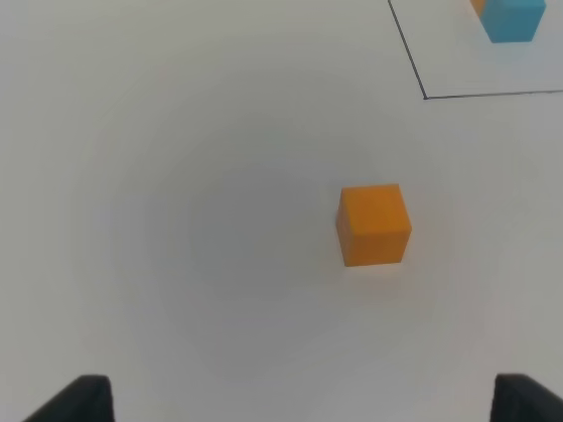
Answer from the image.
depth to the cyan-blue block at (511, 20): 0.555m.
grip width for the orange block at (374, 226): 0.051m.
